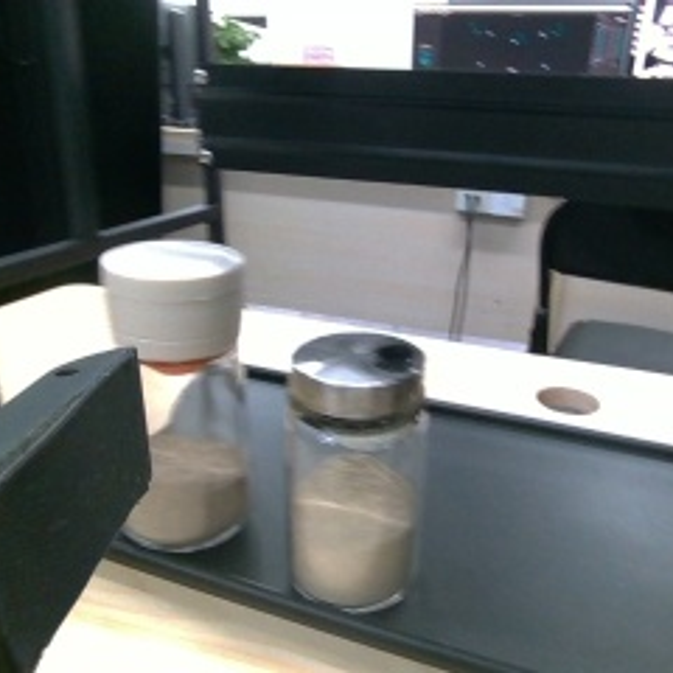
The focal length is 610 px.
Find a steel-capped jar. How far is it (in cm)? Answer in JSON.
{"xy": [357, 469], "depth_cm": 23.1}
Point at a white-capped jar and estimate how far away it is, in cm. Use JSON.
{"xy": [175, 408], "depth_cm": 25.6}
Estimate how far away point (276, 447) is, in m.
0.383
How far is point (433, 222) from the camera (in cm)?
169.8
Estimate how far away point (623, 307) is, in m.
1.605
